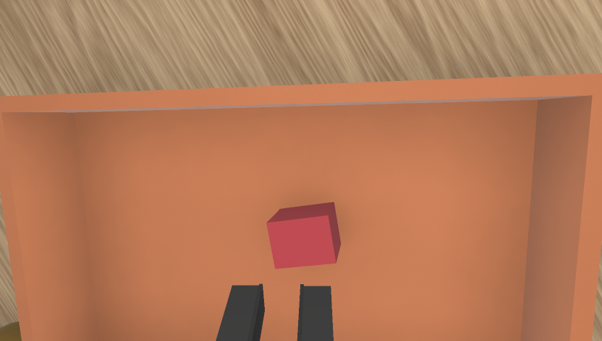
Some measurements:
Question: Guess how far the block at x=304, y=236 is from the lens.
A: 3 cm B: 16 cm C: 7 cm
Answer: B: 16 cm

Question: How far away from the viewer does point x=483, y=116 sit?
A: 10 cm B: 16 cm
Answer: B: 16 cm

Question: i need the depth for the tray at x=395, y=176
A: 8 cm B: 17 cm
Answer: B: 17 cm

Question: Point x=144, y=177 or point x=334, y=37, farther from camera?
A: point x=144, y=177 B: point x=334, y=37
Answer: A: point x=144, y=177

